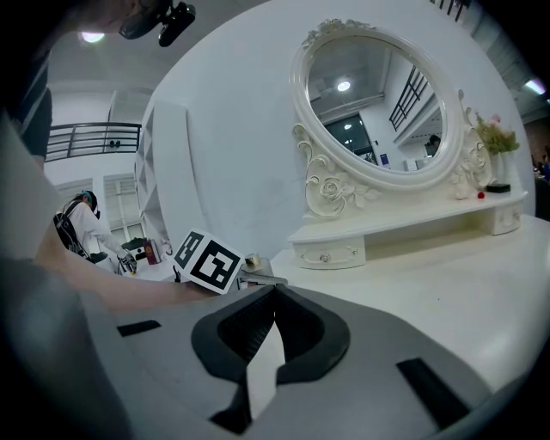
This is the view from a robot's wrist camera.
**Question:** i need the depth for the surface at (x=363, y=223)
Give it in m. A rough figure will do.
**Answer:** 0.27

**Question:** i need the depth for the surface at (x=194, y=137)
Give it in m. A rough figure will do.
**Answer:** 0.68

**Question:** i need the depth for the surface at (x=198, y=279)
Give it in m. A rough figure will do.
**Answer:** 0.15

**Question:** i need the depth for the surface at (x=281, y=138)
Give it in m. A rough figure will do.
**Answer:** 0.44

**Question:** i need the depth for the surface at (x=275, y=235)
Give it in m. A rough figure will do.
**Answer:** 0.54

**Question:** i need the depth for the surface at (x=188, y=128)
Give it in m. A rough figure will do.
**Answer:** 0.70

